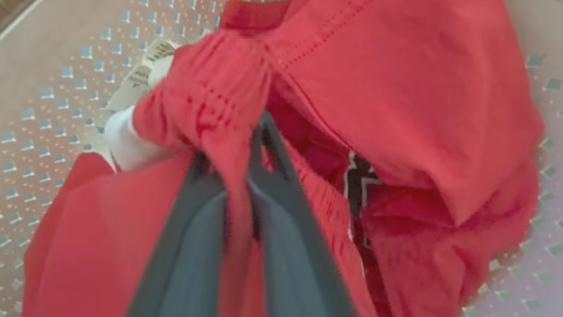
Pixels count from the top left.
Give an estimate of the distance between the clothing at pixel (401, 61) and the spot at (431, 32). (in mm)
14 mm

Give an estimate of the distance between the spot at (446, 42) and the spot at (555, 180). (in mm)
94 mm

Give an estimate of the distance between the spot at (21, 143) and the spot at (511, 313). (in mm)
217 mm

